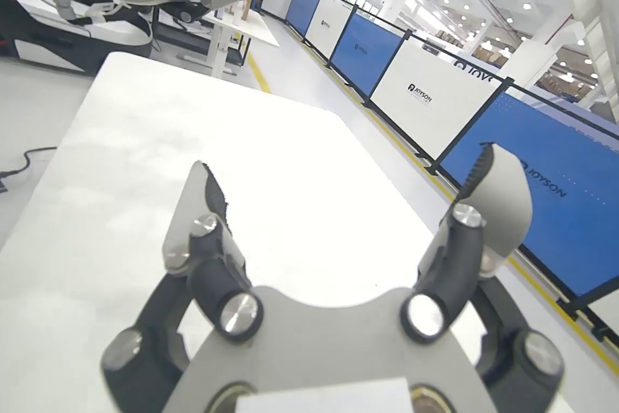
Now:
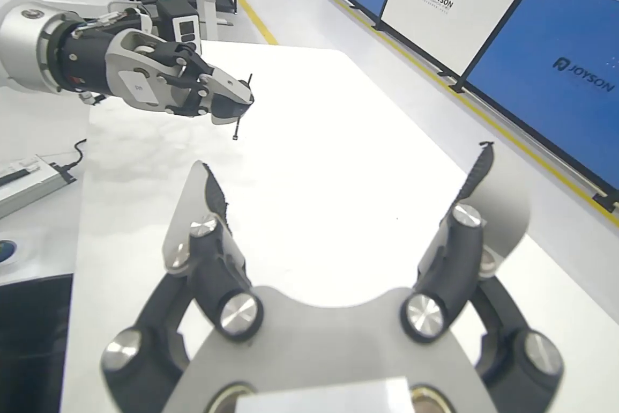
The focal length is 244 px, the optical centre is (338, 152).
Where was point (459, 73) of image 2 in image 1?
[434, 157]
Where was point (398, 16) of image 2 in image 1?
[385, 99]
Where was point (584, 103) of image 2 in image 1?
[542, 204]
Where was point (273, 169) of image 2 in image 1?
[255, 204]
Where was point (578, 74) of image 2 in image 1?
[535, 177]
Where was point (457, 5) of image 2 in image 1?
[435, 101]
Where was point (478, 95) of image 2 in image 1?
[449, 180]
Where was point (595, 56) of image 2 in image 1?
[548, 164]
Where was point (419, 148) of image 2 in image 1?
[400, 214]
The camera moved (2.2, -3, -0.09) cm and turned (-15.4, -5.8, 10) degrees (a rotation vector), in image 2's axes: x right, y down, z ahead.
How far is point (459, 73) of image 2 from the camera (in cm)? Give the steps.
Same point in image 1: (434, 157)
Lens distortion: small
Corrected for the turn = (434, 157) rotated by (15.4, 5.8, -10) degrees = (462, 68)
Shift in y = 68 − 73 = -5 px, too small to triangulate
Depth ≈ 243.3 cm
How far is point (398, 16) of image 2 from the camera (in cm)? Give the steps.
Same point in image 1: (385, 99)
Lens distortion: small
Corrected for the turn = (385, 99) rotated by (15.4, 5.8, -10) degrees = (400, 11)
Shift in y = 11 − 16 = -5 px, too small to triangulate
Depth ≈ 281.6 cm
